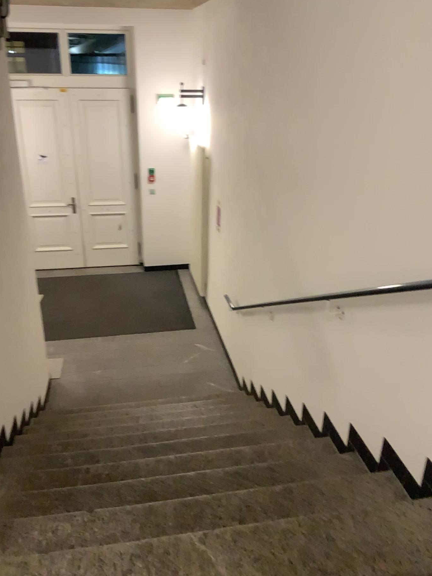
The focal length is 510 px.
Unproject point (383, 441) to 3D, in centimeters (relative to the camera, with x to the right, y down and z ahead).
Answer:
(74, 67, 224)

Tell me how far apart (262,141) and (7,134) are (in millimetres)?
1872

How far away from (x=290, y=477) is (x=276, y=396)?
1.44 meters

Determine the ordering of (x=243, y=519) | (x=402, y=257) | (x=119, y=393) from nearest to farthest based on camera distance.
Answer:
(x=243, y=519)
(x=402, y=257)
(x=119, y=393)

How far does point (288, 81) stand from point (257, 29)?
80cm

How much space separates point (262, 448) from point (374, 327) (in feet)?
3.19

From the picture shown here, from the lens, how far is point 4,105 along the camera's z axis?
3.48 m

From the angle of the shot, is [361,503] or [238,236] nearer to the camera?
[361,503]

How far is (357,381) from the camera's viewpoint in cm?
253

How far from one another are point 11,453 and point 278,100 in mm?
2753

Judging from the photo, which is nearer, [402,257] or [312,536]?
[312,536]

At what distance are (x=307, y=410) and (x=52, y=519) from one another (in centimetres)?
175

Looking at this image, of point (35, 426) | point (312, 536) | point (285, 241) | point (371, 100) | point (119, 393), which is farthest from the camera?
point (119, 393)

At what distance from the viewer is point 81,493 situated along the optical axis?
7.18ft

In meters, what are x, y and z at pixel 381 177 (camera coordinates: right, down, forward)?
(0.70, -0.47, 2.16)

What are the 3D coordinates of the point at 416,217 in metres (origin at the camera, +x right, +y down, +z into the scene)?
(0.77, -0.27, 1.94)

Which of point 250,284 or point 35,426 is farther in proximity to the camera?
point 250,284

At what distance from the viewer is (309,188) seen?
2976mm

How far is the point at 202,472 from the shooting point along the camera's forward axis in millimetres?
2432

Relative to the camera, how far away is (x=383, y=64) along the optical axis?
6.88ft

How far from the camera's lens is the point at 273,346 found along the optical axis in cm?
383

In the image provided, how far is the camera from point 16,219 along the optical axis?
3668mm

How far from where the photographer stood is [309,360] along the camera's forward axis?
315cm
